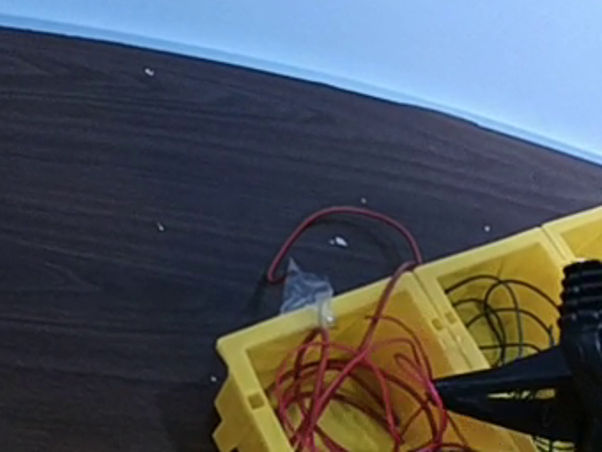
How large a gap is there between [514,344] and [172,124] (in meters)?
0.302

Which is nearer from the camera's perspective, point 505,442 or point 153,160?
point 505,442

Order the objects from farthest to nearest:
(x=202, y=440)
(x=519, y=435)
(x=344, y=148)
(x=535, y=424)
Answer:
(x=344, y=148), (x=202, y=440), (x=519, y=435), (x=535, y=424)

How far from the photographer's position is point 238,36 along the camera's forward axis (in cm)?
52.9

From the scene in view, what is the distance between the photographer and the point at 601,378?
154 mm

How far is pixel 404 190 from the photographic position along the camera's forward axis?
47.9cm

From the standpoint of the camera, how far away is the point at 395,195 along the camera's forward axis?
471 millimetres

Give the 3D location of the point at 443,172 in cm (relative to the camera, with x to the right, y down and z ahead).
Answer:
(12.3, -4.7, 50.7)

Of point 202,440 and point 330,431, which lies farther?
point 330,431

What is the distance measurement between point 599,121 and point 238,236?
0.442m

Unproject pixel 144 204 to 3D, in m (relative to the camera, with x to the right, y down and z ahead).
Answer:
(-0.107, -0.015, 0.397)

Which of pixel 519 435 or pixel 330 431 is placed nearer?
pixel 519 435

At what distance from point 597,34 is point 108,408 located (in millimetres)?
530

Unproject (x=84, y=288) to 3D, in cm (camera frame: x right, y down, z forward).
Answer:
(-13.3, 3.6, 34.8)

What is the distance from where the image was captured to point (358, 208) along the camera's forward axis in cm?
45.0

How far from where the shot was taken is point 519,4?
1.627 feet

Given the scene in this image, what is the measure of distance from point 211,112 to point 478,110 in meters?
0.290

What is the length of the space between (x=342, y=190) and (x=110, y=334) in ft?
0.689

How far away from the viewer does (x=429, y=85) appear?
1.885ft

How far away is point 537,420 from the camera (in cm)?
25.2

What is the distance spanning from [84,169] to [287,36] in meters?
0.232

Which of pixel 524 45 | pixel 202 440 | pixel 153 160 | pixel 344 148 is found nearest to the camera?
pixel 202 440

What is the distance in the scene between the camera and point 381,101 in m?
0.538
